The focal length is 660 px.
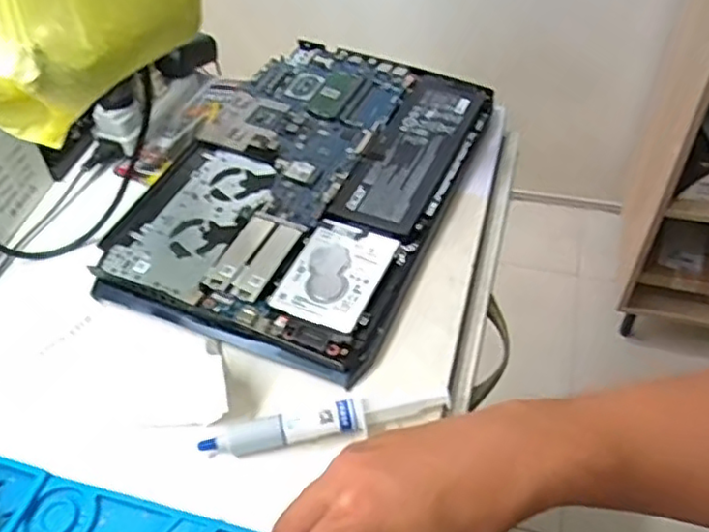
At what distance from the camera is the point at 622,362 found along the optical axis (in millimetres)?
1523

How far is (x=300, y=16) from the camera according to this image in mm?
1861

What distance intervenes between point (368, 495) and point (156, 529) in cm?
17.4

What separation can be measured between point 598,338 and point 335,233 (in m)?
1.15

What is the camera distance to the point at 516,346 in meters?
1.55

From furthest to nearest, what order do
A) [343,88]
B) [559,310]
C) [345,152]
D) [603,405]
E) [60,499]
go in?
[559,310] > [343,88] > [345,152] > [60,499] > [603,405]

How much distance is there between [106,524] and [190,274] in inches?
7.68

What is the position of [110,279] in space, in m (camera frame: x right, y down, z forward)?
(-0.198, 0.011, 0.534)

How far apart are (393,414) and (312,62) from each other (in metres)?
0.43

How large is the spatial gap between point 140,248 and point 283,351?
164mm

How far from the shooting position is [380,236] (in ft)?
1.77

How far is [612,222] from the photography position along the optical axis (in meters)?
1.57

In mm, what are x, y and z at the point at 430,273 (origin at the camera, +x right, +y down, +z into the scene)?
(63, 6, 539)

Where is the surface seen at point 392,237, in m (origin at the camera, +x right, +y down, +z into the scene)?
(0.031, -0.024, 0.541)

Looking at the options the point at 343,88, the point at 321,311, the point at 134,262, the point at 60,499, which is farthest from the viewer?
the point at 343,88

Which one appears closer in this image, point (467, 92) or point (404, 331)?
point (404, 331)

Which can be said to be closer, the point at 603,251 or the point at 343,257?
the point at 343,257

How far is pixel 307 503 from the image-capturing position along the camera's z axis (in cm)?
34.8

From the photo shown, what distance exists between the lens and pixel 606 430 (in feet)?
1.14

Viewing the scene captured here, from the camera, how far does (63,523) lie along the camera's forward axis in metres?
0.42

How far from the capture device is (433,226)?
563mm

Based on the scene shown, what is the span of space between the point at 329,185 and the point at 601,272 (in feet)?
3.68
